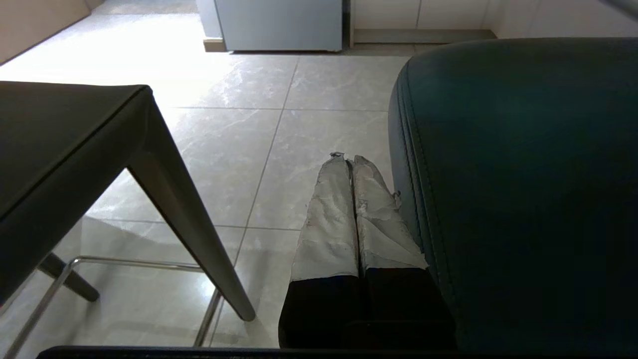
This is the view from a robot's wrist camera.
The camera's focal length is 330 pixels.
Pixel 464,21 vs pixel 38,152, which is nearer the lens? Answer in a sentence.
Checking pixel 464,21 against pixel 38,152, the one with less depth is pixel 38,152.

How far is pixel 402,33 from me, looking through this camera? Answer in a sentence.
From where the picture was taken, pixel 402,33 is about 1.65 meters away.

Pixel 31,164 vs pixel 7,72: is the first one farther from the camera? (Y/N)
N

